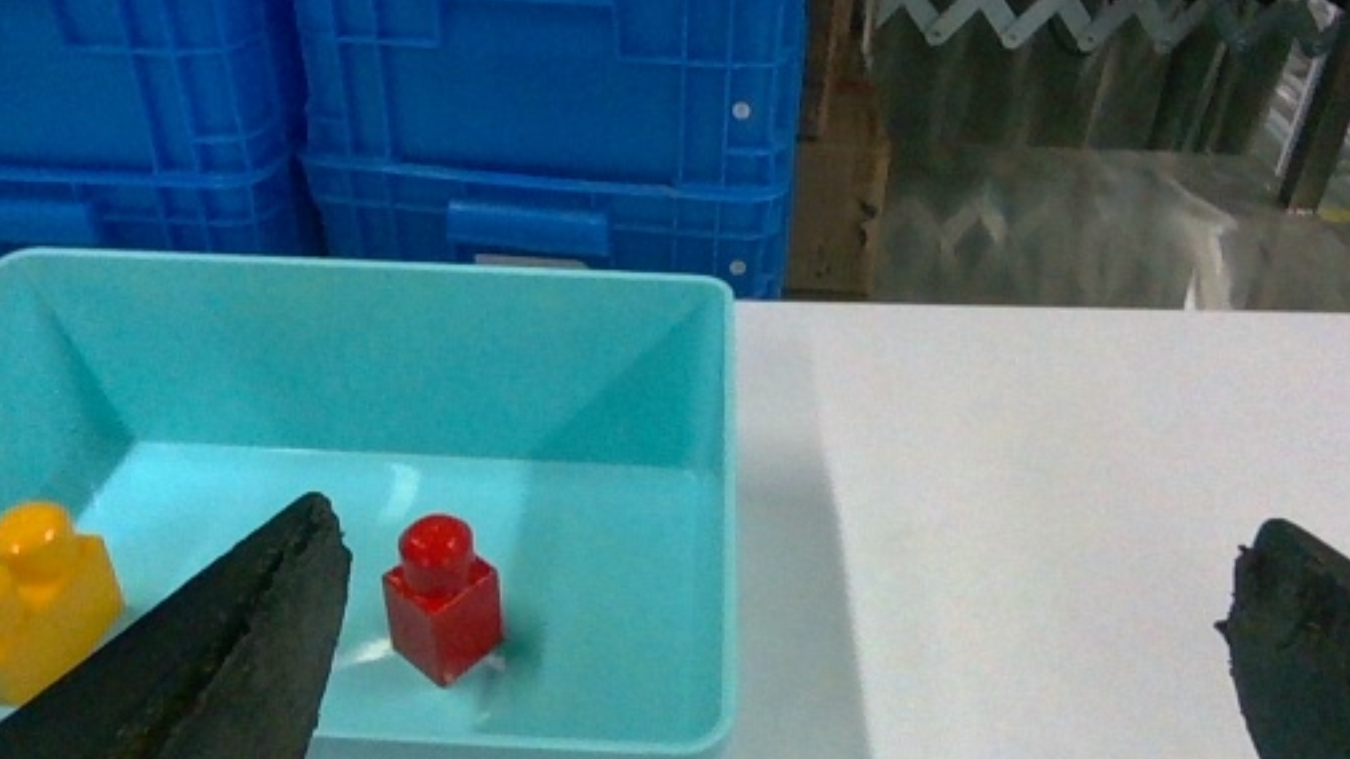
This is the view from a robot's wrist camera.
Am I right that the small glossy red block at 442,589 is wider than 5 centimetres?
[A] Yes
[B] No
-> B
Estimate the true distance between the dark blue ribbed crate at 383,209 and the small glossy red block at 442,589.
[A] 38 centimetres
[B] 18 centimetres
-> A
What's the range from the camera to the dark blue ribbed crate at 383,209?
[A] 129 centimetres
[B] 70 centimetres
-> B
